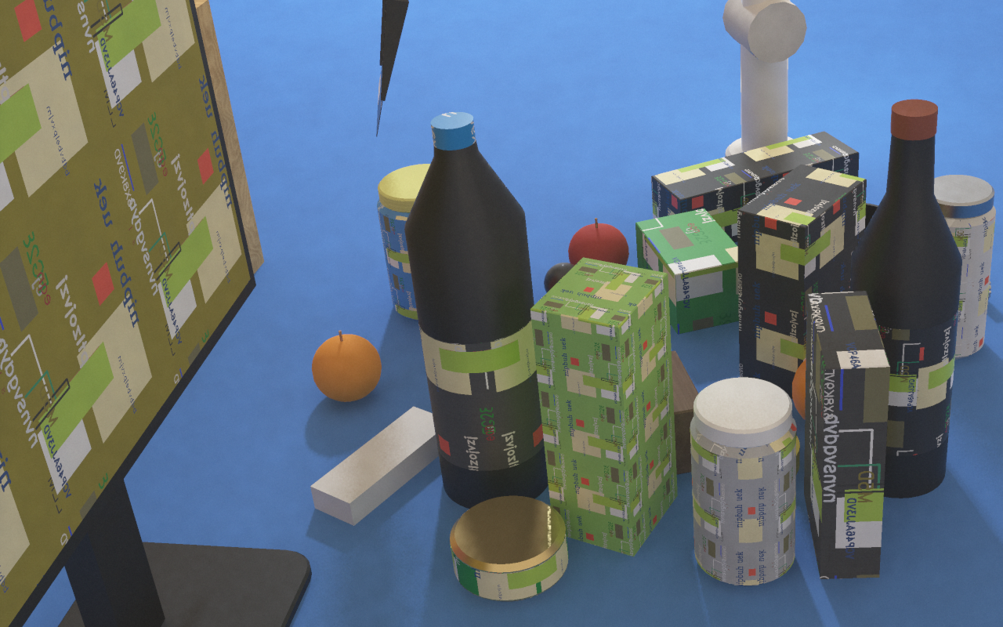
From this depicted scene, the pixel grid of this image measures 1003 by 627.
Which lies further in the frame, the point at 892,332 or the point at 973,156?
the point at 973,156

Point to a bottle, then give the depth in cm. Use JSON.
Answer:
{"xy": [913, 302], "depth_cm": 95.9}

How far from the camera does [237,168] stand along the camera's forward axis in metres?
1.413

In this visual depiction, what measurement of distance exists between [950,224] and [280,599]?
2.000 ft

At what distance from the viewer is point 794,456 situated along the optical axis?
0.942 metres

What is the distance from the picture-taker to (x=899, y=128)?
92.3 cm

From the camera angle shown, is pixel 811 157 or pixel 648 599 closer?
pixel 648 599

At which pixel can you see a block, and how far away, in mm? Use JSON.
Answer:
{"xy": [378, 468], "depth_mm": 1107}

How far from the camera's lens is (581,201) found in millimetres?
1533

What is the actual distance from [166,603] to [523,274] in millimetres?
355

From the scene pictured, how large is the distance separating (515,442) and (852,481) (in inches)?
10.09

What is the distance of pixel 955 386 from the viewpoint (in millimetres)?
1162

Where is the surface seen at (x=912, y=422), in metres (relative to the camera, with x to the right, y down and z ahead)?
(0.300, 0.079, 1.010)

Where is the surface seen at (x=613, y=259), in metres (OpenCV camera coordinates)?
(0.109, -0.053, 1.344)

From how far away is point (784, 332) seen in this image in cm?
114.2

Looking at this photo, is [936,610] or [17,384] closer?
[17,384]

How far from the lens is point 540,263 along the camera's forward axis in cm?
142.0

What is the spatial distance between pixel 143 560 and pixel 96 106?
1.039 ft

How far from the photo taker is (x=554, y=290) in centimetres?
96.8
